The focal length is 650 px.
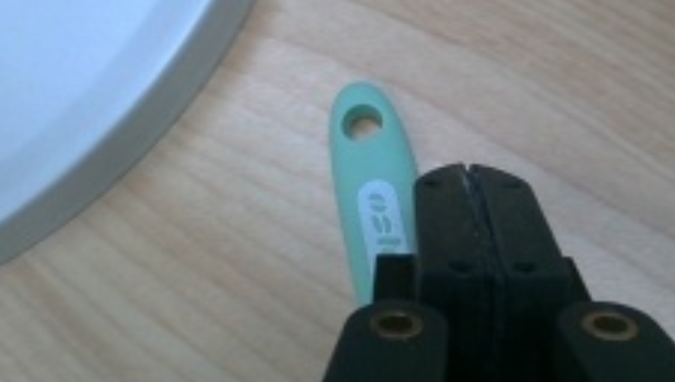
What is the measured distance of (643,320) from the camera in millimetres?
68

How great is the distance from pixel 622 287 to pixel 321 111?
6.5 cm

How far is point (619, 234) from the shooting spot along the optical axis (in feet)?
0.357

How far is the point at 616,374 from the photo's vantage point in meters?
0.060

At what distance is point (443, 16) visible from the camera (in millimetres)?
129

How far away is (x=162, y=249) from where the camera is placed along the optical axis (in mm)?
129

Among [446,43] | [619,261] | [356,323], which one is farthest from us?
[446,43]

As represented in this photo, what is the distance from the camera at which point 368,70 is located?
130 mm

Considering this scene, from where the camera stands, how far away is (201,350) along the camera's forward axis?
12.1 centimetres

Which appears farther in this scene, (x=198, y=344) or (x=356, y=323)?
(x=198, y=344)

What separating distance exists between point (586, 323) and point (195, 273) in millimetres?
79

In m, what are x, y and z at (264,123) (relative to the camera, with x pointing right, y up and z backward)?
(-0.014, 0.013, -0.132)

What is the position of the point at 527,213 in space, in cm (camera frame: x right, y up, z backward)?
(2.6, -0.3, -8.5)

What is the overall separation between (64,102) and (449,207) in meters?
0.084

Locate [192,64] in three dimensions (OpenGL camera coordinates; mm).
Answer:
(-28, 25, -133)

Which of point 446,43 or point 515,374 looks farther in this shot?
point 446,43

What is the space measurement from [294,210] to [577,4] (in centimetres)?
6.9

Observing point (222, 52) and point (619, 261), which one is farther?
point (222, 52)

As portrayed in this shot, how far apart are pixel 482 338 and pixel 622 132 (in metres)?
0.059

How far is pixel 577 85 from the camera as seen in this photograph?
11.8 cm

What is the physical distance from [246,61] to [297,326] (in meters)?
0.056

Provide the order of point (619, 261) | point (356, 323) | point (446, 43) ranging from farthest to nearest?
point (446, 43) > point (619, 261) > point (356, 323)

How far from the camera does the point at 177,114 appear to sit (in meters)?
0.137
